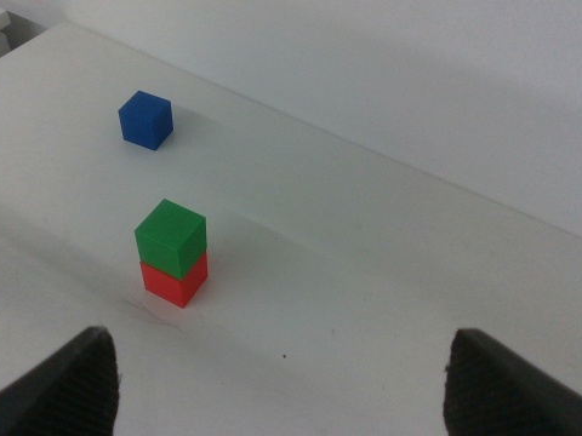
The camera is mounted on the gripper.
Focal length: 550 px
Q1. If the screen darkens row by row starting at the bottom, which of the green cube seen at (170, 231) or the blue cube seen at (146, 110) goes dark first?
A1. the green cube

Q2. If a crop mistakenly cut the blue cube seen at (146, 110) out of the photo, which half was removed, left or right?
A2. left

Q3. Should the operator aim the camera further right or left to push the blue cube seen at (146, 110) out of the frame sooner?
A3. right

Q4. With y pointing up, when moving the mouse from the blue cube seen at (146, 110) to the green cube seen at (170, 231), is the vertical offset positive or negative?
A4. negative

